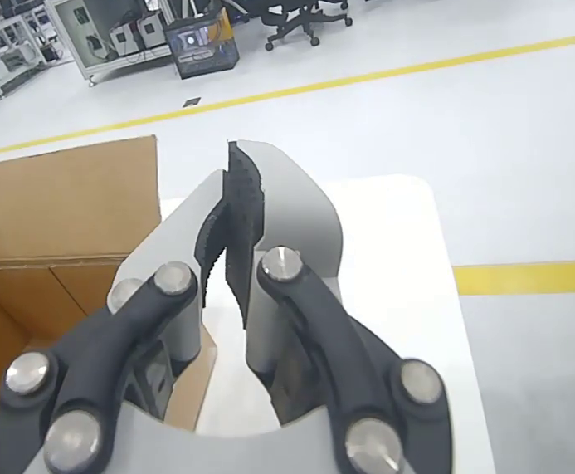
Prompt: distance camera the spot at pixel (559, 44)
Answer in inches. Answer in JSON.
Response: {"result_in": 81}

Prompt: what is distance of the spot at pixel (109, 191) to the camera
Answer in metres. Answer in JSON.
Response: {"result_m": 0.39}

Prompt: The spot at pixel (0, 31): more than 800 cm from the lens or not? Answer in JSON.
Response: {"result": false}

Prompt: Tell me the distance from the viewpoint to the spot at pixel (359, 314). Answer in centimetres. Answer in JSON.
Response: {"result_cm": 48}

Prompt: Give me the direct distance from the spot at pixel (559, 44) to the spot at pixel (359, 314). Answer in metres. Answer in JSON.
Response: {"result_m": 2.34}

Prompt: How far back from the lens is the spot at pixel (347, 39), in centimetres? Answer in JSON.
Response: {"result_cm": 280}

